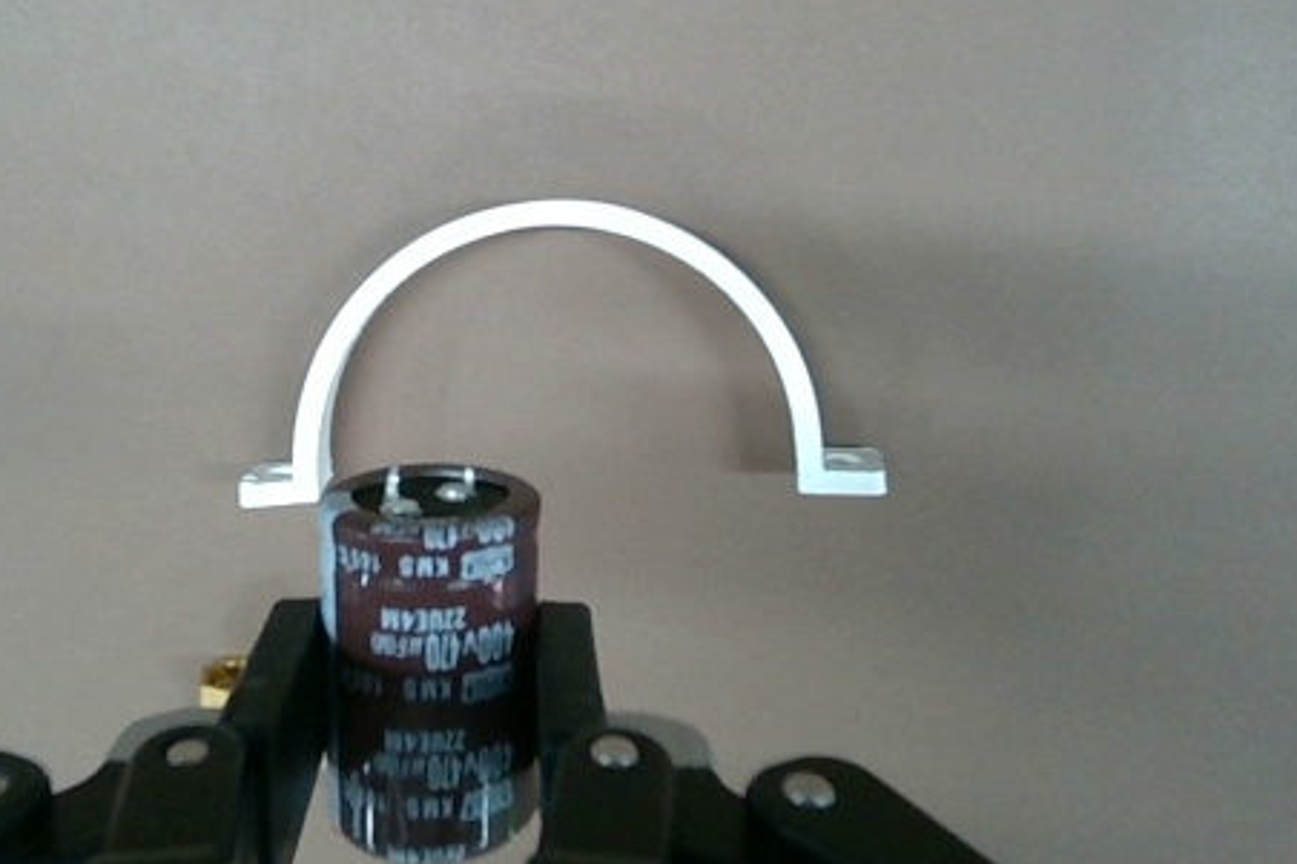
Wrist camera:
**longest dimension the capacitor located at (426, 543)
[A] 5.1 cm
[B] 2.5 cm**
A

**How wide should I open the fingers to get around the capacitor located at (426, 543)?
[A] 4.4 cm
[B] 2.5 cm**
B

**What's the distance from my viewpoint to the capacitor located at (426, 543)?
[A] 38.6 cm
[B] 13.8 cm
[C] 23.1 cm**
B

